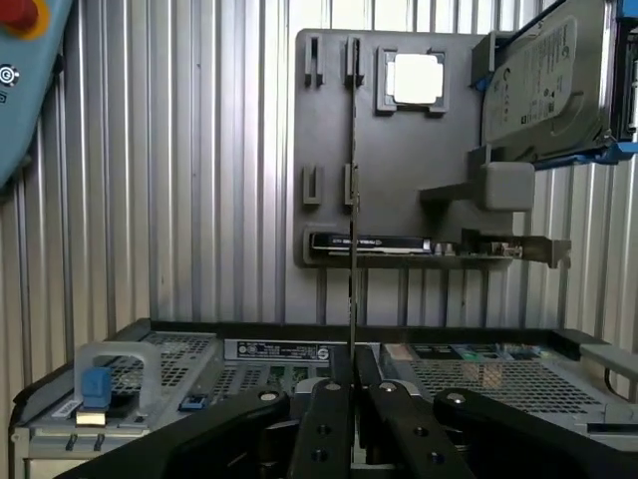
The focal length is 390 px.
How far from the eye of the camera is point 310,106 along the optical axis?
0.355 m

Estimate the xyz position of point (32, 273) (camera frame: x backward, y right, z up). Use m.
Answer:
(-0.362, -0.267, -0.028)

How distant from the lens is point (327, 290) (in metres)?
0.377

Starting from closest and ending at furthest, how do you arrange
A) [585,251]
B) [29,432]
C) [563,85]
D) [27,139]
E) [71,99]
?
[29,432] < [563,85] < [27,139] < [71,99] < [585,251]

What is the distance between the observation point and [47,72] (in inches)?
12.48

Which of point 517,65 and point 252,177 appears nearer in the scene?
point 517,65

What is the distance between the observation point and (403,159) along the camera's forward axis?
359mm

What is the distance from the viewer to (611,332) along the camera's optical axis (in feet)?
1.280

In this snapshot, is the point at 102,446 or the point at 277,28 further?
the point at 277,28

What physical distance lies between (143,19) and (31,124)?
135 mm

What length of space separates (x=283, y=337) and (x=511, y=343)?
0.695ft

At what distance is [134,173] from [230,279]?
0.133 meters

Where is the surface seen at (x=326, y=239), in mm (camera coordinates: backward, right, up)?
(-294, 6, 3)

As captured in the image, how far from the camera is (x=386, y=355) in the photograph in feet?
1.115

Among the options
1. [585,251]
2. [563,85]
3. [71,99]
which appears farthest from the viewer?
[585,251]

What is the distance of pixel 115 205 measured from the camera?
36.2 cm

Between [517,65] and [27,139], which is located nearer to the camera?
[517,65]

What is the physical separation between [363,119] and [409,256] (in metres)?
0.140

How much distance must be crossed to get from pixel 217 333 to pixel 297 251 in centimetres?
10.5

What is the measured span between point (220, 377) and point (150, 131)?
23.0cm

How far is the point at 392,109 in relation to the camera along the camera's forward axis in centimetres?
34.5

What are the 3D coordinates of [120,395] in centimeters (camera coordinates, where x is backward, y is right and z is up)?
(-23.4, -11.9, -9.1)

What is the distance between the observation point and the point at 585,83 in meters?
0.229
